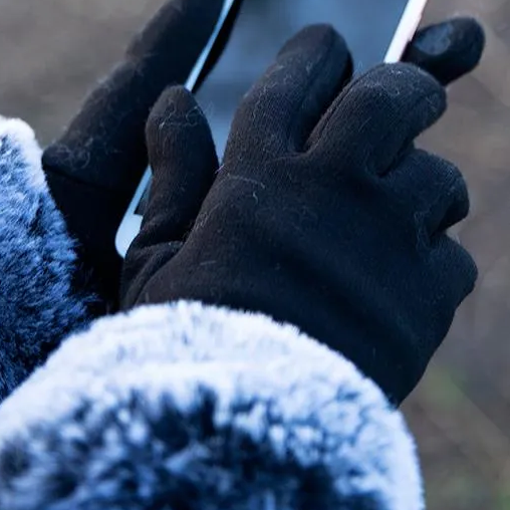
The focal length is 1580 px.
The glove thumb at (x=177, y=167) is approximately 0.021 m in width.
The glove thumb at (x=177, y=167) sits 0.522 m from the camera.
